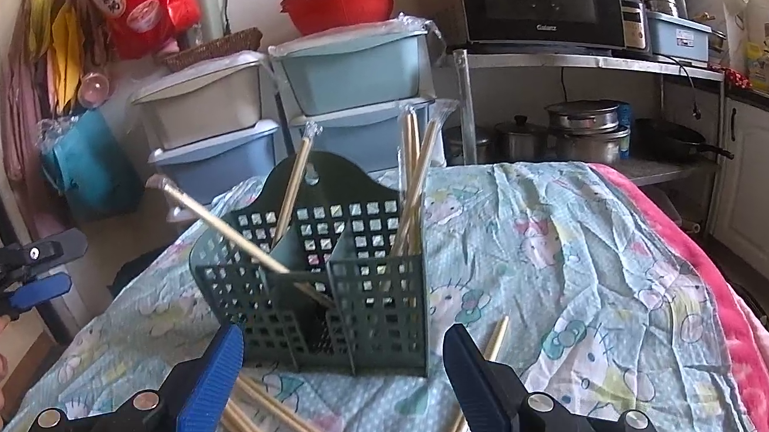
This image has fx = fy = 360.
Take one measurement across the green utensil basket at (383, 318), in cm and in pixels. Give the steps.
True size ≈ 17.7 cm
Opposite edges: (307, 370), (311, 152)
Size in the image = sqrt((311 - 307)^2 + (370 - 152)^2) = 218 px
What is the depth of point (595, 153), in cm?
77.3
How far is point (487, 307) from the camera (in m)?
0.30
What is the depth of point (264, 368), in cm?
29.4
